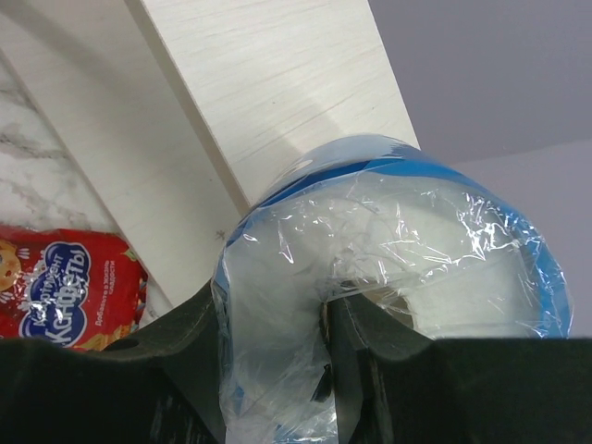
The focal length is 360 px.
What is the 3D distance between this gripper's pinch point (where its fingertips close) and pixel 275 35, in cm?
16.9

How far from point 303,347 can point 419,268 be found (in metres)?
0.04

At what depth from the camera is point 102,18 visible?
1.410 feet

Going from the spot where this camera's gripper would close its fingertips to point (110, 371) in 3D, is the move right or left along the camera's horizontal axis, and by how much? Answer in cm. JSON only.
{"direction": "left", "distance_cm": 1.8}

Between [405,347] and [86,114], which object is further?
[86,114]

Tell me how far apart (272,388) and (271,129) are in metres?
0.16

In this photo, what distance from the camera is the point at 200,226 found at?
501 millimetres

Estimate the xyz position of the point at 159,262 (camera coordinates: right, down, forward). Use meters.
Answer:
(-0.177, 0.049, 0.462)

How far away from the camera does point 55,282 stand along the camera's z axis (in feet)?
1.28

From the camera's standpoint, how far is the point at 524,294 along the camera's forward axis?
0.12m

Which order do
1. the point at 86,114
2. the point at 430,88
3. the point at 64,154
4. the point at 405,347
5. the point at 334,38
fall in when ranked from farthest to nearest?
the point at 430,88 → the point at 64,154 → the point at 86,114 → the point at 334,38 → the point at 405,347

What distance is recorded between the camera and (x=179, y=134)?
1.602 ft

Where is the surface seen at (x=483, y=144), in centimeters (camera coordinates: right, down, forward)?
(27.4, -11.8, 53.6)

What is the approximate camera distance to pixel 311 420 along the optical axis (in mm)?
121

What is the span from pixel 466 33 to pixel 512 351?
48.4cm

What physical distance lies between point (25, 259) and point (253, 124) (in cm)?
31.1

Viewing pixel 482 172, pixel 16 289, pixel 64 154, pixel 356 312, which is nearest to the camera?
pixel 356 312

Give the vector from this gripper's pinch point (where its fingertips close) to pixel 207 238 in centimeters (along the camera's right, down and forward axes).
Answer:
(-12.1, 0.0, 35.9)

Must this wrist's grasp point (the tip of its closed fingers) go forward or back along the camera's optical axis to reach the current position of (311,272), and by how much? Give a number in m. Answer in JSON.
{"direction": "back", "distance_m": 0.034}

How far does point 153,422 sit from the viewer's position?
63 millimetres

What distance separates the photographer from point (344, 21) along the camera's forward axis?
0.28m

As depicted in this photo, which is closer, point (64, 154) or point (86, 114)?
point (86, 114)

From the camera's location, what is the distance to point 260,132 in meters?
0.23

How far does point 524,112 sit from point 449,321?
458mm

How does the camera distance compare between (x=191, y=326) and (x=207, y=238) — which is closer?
(x=191, y=326)

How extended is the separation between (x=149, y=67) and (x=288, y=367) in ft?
1.53

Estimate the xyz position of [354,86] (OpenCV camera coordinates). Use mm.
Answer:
(45, -110, 289)
